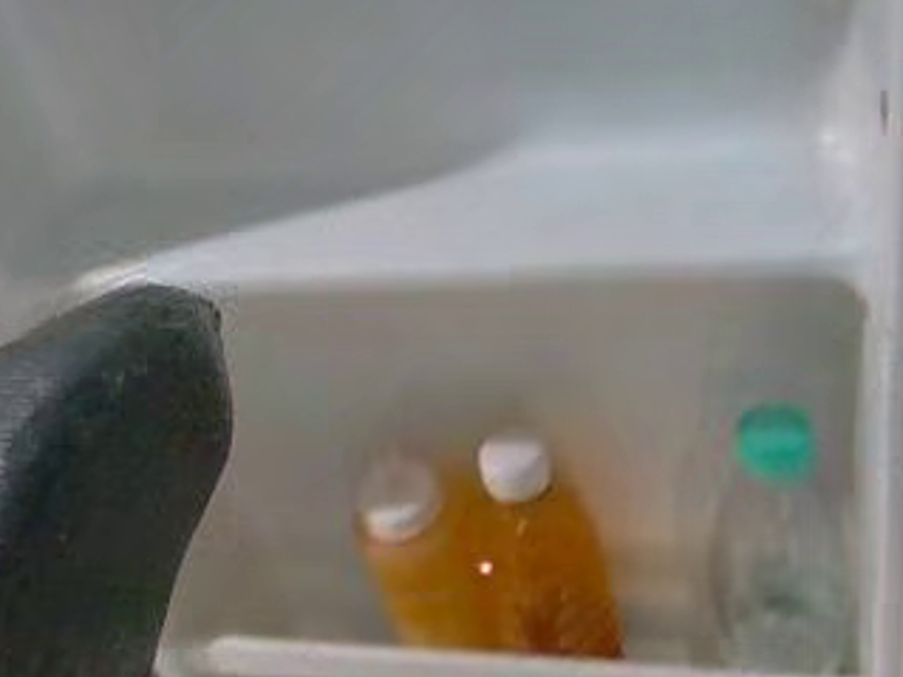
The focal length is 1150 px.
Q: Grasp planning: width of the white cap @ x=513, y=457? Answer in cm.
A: 3.2 cm.
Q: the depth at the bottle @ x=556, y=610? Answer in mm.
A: 560 mm.
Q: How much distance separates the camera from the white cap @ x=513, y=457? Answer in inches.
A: 20.5 in.
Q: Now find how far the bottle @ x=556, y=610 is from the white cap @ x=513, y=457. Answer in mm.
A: 91 mm.
